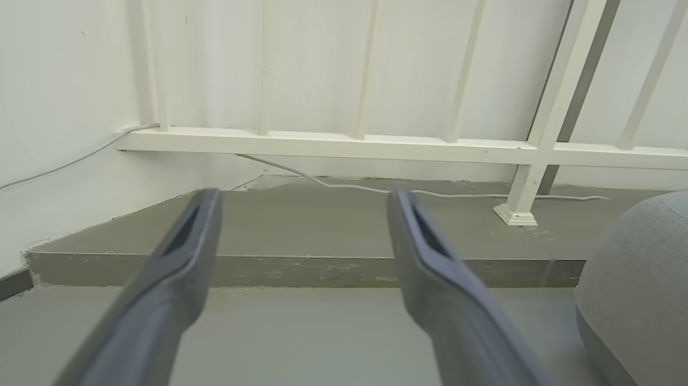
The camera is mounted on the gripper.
Prompt: When you look at this picture and think about how far things are from the camera, which would you say is nearer, the point at (154, 89) or the point at (45, 44)?
Response: Looking at the point at (154, 89) and the point at (45, 44), the camera sits closer to the point at (45, 44).

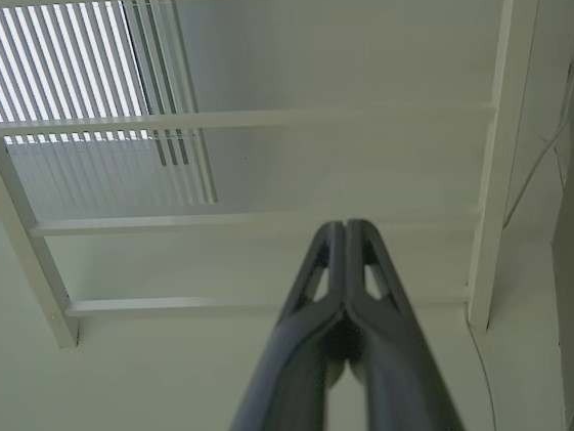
Prompt: When you look at this picture and think about how far things are from the camera, which would you say is nearer, the point at (277, 218) or the point at (214, 354)?
Response: Looking at the point at (277, 218) and the point at (214, 354), the camera sits closer to the point at (277, 218).

